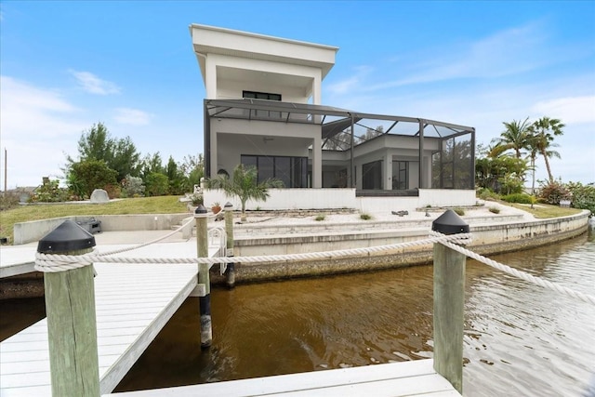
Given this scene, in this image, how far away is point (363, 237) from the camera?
8461mm

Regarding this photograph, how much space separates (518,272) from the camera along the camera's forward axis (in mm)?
1479

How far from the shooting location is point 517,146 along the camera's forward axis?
102 feet

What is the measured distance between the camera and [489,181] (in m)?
26.2

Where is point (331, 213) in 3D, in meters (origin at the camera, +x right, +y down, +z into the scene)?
(1.64, 0.72, 12.30)

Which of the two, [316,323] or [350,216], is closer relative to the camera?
[316,323]

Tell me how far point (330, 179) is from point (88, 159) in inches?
858

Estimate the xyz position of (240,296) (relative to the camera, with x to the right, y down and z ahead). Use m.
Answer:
(-1.43, 2.45, 6.38)

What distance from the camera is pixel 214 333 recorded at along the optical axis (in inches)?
188

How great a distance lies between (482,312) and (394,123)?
12.7m

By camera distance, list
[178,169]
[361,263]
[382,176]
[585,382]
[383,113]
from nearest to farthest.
[585,382]
[361,263]
[383,113]
[382,176]
[178,169]

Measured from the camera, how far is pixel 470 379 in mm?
3559

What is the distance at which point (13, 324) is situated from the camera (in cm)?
496

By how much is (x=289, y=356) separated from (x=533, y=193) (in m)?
32.4

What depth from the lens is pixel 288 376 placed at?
1.82 metres

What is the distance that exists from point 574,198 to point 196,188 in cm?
3371

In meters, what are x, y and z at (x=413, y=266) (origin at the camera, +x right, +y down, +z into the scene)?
(4.11, 2.41, 9.04)

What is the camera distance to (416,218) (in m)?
12.0

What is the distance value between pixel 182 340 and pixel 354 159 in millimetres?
19037

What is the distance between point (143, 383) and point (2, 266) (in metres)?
3.85

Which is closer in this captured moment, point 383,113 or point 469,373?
point 469,373

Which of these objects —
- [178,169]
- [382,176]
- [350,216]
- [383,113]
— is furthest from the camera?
[178,169]

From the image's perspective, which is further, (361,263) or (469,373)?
(361,263)
